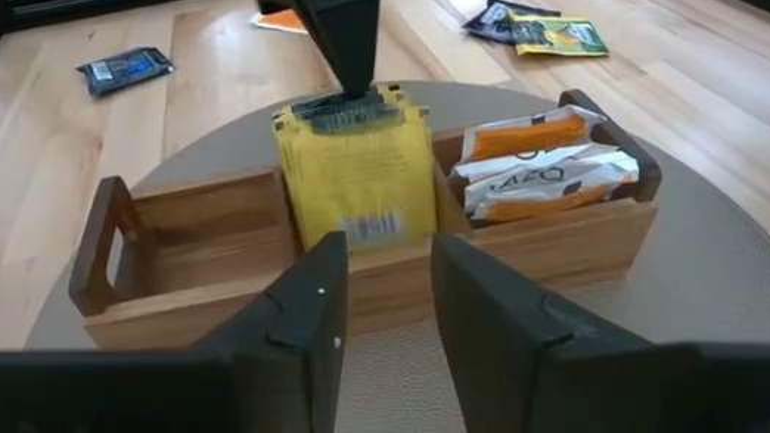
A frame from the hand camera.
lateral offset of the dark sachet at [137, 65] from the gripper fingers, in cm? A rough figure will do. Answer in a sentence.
Taken left-right from the claw, the dark sachet at [137, 65] is located 21 cm left.

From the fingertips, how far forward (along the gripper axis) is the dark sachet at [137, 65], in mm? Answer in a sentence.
Depth-wise, along the approach, the dark sachet at [137, 65] lies in front of the fingers by 352 mm.

